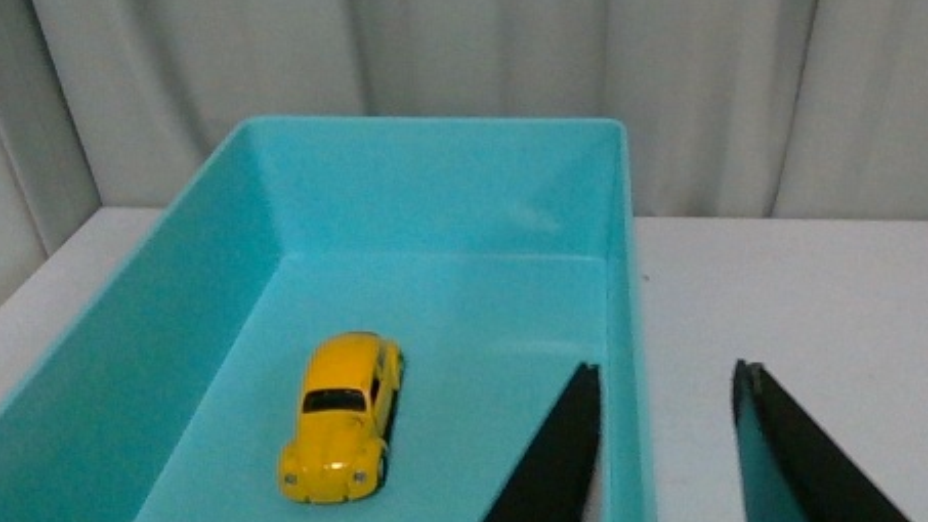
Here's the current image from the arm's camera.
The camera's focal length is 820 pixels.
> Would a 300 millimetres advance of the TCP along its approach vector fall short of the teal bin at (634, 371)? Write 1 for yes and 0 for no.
0
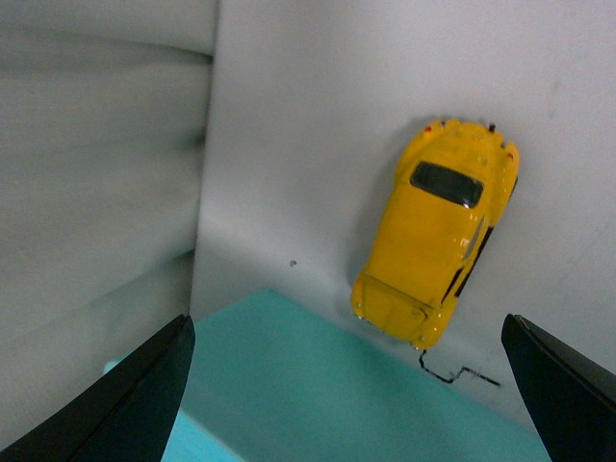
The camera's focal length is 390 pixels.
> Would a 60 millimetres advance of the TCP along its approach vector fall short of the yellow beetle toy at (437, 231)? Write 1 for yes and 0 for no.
0
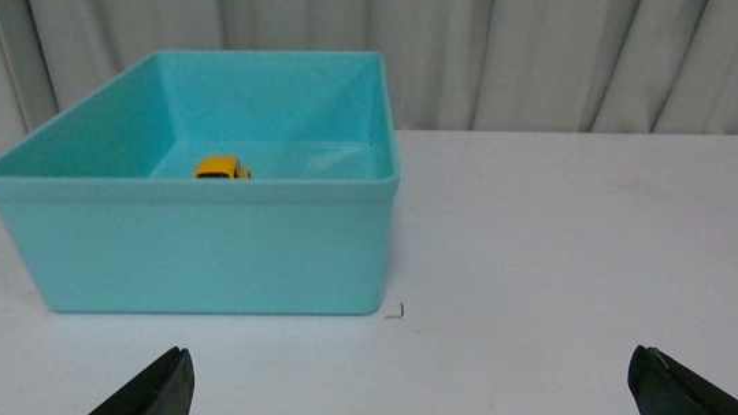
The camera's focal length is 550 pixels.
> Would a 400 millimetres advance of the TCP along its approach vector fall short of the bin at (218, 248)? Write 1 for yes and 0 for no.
0
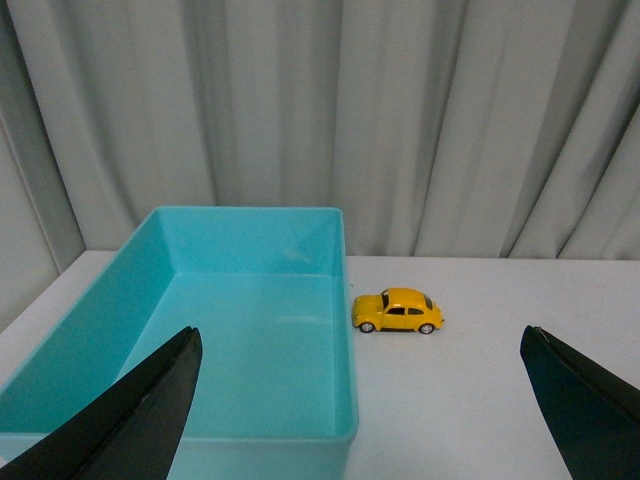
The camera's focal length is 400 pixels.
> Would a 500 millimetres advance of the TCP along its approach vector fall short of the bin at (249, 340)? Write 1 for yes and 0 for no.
0
